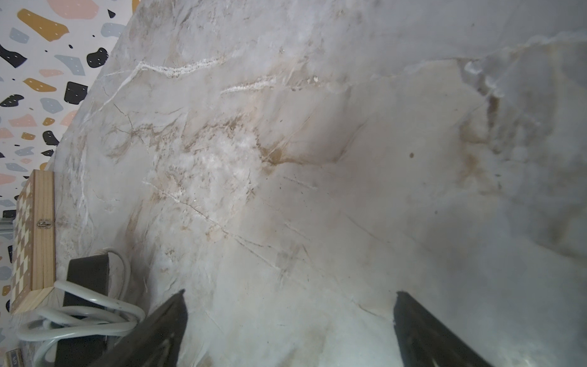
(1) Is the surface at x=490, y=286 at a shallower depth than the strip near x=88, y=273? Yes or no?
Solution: Yes.
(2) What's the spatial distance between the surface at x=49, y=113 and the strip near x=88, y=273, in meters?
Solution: 0.463
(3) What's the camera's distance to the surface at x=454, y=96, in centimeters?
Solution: 11.8
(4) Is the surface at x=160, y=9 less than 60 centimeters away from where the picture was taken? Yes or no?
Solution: Yes.
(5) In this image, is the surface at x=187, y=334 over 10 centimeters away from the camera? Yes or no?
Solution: Yes.
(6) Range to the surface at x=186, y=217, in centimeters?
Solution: 22.0
